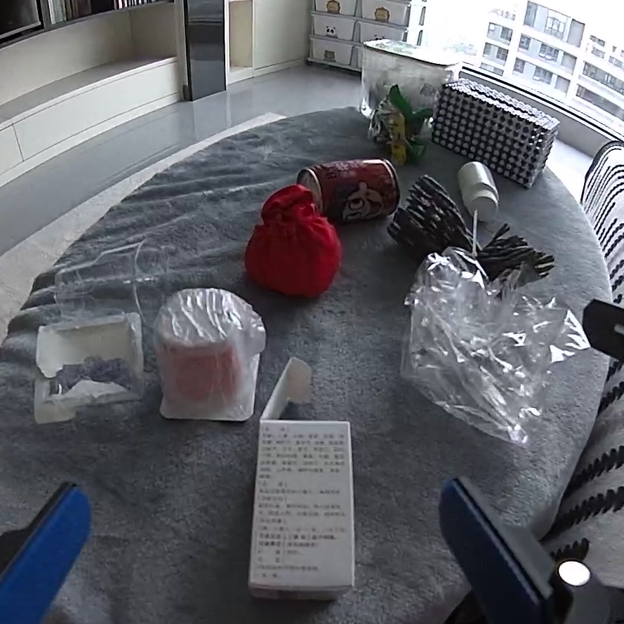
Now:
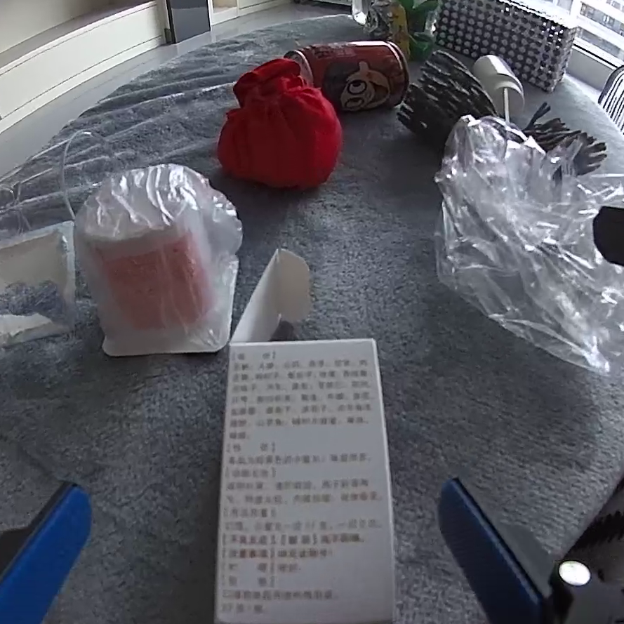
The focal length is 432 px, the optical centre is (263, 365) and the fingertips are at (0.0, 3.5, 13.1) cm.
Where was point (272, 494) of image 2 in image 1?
[284, 510]
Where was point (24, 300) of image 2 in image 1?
[92, 367]
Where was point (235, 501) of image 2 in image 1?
[262, 514]
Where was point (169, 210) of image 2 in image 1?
[223, 329]
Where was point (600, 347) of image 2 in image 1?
[522, 425]
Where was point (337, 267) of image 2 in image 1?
[329, 362]
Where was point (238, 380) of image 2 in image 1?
[265, 444]
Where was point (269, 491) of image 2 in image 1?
[283, 509]
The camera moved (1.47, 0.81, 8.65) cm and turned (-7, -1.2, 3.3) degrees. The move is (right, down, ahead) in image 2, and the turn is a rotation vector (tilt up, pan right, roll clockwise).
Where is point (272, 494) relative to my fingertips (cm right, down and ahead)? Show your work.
In image 1: (284, 510)
Lens distortion: too large to triangulate
Estimated depth ≈ 11.2 cm
Right of the camera = (x − centre x) × depth ÷ focal length = (272 − 263) × 11.2 ÷ 432 = 0.2 cm
Down from the camera = (y − centre y) × depth ÷ focal length = (494 − 365) × 11.2 ÷ 432 = 3.3 cm
Offset = (right, down, depth) − fingertips = (0.2, 3.3, 11.2) − (0.0, 3.5, 13.1) = (0.2, -0.2, -1.9) cm
Is that point where the fingertips would close? yes
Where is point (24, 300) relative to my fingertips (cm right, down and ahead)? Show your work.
In image 1: (92, 367)
Lens distortion: too large to triangulate
Estimated depth ≈ 18.4 cm
Right of the camera ≈ -11.6 cm
Down from the camera ≈ -3.2 cm
Offset = (right, down, depth) − fingertips = (-11.6, -3.2, 18.4) − (0.0, 3.5, 13.1) = (-11.6, -6.7, 5.3) cm
Is that point where the fingertips would close? no
